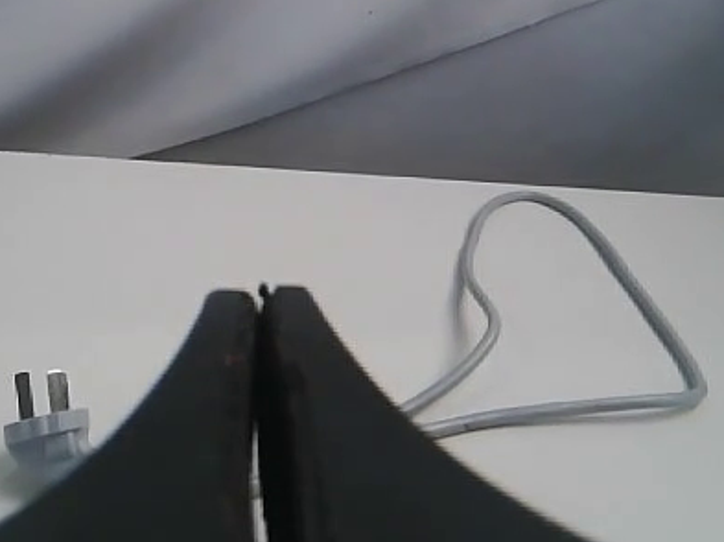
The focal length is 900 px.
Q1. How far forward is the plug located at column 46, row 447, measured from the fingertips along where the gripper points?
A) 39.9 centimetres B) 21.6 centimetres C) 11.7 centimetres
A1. B

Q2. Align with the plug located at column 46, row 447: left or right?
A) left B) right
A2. A

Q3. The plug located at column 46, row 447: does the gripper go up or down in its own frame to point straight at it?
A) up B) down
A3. B

